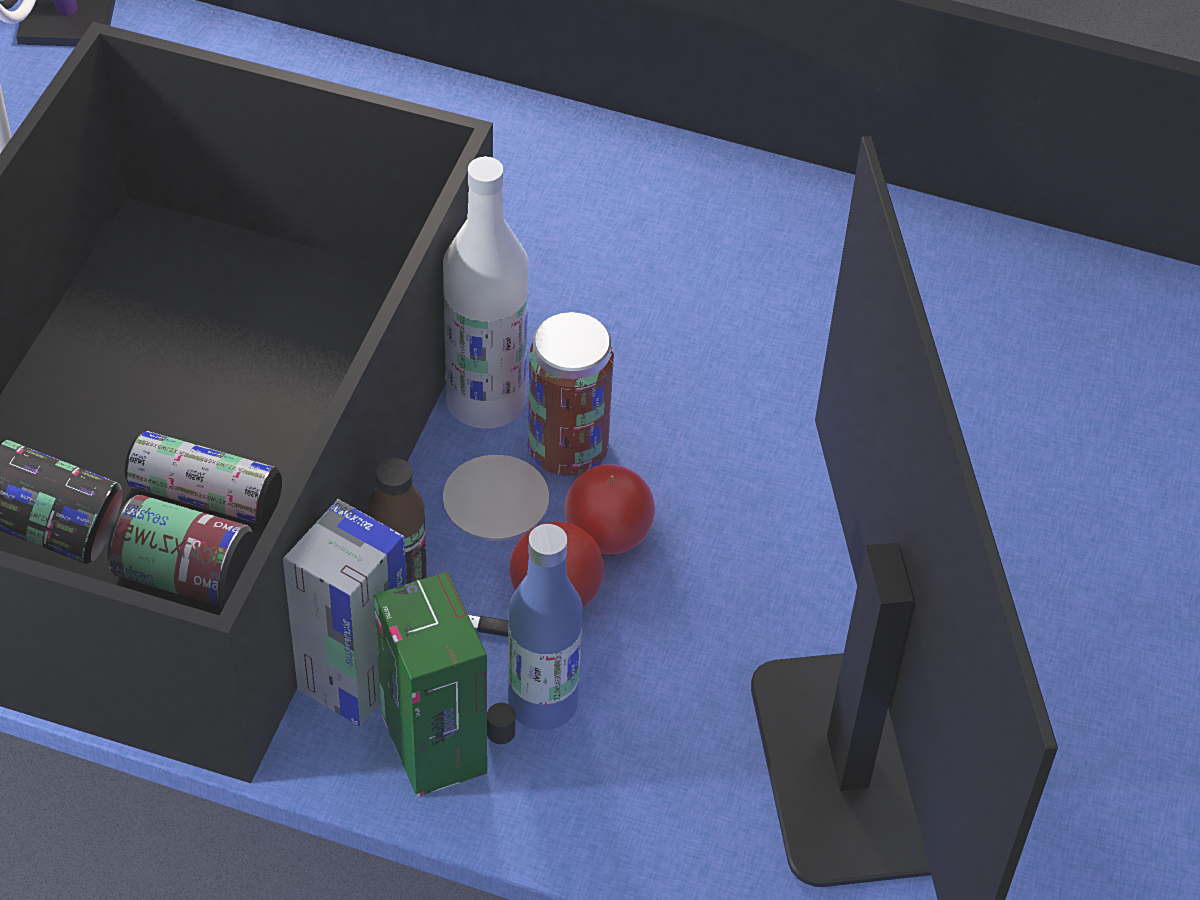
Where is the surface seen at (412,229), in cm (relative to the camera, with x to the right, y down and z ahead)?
(-18.1, -21.3, 230.4)

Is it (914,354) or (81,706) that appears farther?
(81,706)

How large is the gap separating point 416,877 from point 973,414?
890mm

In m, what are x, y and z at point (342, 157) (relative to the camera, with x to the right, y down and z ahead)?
(-0.244, -0.277, 2.259)

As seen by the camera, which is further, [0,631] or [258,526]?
[258,526]

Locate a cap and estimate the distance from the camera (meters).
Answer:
[501,723], 1.999 meters

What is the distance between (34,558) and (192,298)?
0.335m

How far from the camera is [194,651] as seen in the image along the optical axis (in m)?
1.852

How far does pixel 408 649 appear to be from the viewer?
1.862 meters

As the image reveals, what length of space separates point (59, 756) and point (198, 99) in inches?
35.95

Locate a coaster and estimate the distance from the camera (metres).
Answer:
(495, 497), 2.180 metres

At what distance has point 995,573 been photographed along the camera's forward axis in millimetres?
1566

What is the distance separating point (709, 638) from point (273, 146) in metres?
0.639

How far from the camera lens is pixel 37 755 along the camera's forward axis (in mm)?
2799

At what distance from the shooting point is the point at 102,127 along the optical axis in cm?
230.1

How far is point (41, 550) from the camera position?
2125mm

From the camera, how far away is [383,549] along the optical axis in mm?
1905

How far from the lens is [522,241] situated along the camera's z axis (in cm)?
239.0

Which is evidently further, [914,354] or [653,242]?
[653,242]
